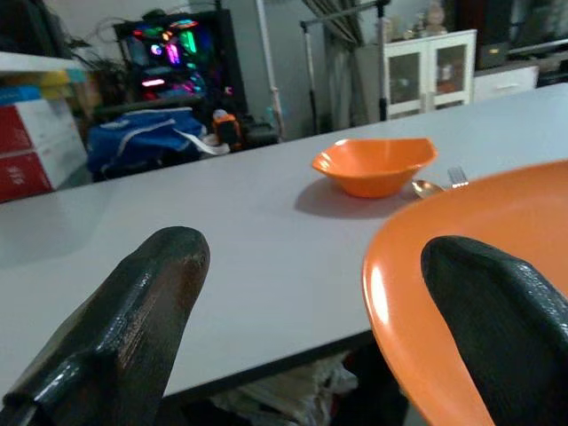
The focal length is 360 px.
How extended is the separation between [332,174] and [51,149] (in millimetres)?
777

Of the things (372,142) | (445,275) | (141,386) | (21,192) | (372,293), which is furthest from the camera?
(21,192)

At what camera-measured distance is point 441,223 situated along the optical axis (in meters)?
0.226

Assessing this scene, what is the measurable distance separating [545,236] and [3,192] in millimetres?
1038

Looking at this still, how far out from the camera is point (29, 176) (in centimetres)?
84.6

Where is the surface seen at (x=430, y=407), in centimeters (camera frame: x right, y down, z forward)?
(5.6, 7.6, 13.9)

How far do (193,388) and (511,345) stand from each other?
9.63 inches

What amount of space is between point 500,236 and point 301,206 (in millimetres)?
317

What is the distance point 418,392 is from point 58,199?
0.914 metres

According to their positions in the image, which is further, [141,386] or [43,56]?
[43,56]

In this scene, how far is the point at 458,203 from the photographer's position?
23.5 centimetres

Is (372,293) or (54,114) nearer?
(372,293)

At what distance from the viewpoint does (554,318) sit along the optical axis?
2.45 inches

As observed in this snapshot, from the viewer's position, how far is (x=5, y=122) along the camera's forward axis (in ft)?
2.662

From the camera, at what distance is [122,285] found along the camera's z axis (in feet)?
0.225

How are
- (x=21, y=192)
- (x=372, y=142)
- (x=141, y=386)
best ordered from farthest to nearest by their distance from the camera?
(x=21, y=192) → (x=372, y=142) → (x=141, y=386)

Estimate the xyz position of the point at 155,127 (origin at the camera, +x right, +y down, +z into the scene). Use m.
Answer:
(-0.326, -0.212, 0.900)

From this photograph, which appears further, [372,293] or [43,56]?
[43,56]

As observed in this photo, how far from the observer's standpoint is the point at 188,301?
0.291ft

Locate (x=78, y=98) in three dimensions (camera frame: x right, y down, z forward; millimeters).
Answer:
(-644, -351, 1112)

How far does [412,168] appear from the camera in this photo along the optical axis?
1.493 ft

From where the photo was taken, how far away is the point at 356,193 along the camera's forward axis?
0.505m

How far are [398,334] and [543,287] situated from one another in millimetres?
114
